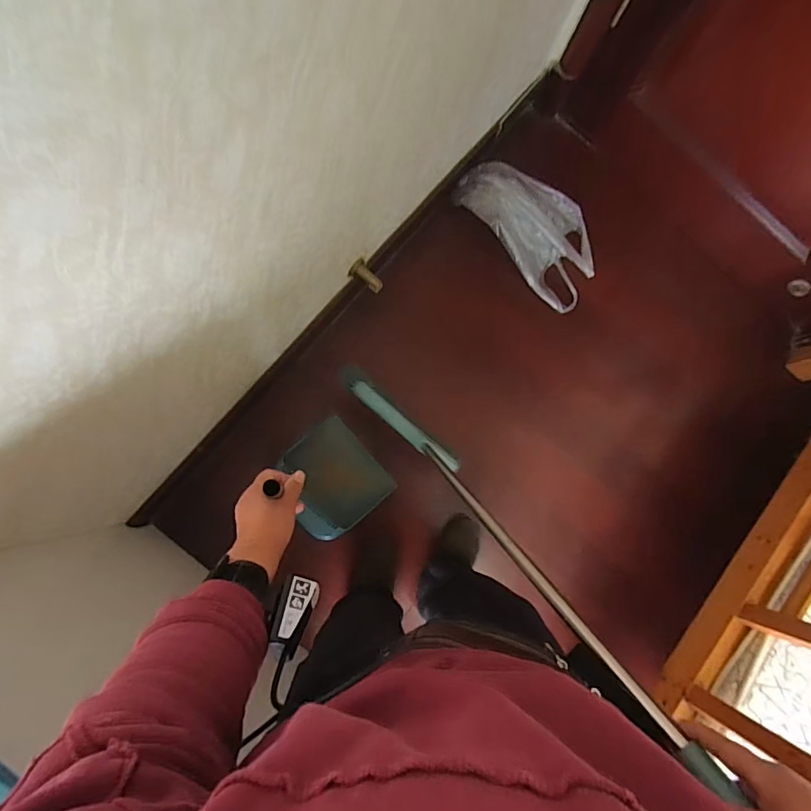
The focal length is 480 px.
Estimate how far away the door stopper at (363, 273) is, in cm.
112.2
